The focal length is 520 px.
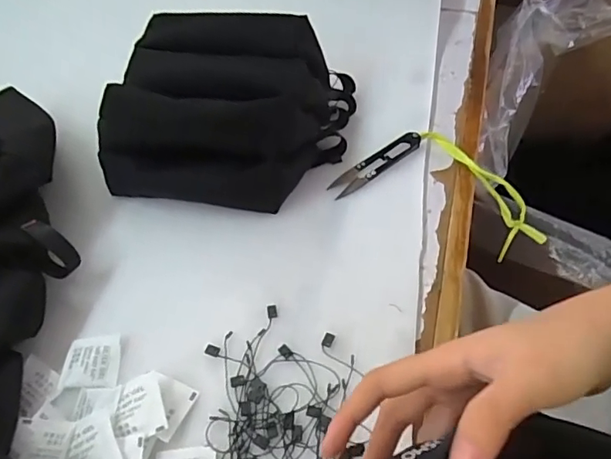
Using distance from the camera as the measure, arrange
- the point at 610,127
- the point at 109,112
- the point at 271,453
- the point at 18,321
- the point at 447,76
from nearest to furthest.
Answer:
the point at 271,453 → the point at 18,321 → the point at 109,112 → the point at 447,76 → the point at 610,127

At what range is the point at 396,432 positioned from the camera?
285mm

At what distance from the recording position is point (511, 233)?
51.3 centimetres

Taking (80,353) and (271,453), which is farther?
(80,353)

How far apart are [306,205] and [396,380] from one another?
0.720 feet

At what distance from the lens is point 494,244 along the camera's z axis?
67.3 cm

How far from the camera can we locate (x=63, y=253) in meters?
0.406

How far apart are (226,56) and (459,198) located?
242 mm

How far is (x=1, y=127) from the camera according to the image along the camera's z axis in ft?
1.489

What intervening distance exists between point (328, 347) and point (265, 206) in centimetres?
13.8

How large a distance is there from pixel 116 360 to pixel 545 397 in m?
0.294

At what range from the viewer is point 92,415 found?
346mm

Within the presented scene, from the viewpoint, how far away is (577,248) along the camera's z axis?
590 millimetres

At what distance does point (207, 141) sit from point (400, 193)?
0.174 meters

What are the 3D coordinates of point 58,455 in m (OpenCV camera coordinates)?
(-0.159, 0.145, 0.334)

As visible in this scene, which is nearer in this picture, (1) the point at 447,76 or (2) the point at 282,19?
(2) the point at 282,19

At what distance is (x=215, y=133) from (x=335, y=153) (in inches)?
4.53

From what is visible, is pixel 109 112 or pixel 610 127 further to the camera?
pixel 610 127

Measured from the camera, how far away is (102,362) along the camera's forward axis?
38.1 centimetres

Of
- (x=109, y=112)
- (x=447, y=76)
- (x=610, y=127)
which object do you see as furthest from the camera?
(x=610, y=127)

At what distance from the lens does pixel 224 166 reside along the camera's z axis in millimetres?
439

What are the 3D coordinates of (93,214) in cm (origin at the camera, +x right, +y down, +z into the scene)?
(-19.2, -1.4, 47.0)

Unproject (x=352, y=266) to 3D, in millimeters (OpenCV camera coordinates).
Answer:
(38, 31, 425)
